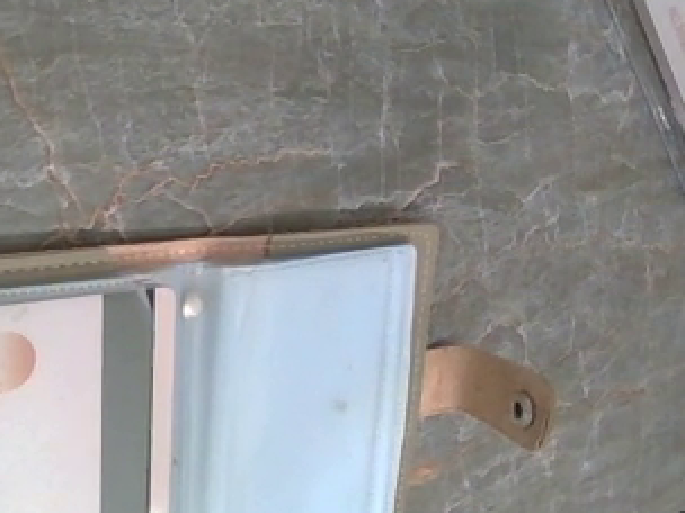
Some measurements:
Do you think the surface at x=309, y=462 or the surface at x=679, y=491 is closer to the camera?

The surface at x=309, y=462.

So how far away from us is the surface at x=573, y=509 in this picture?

About 34.4 centimetres.

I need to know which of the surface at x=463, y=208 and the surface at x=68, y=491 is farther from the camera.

The surface at x=463, y=208.

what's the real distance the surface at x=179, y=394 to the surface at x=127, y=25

About 8.6 centimetres.

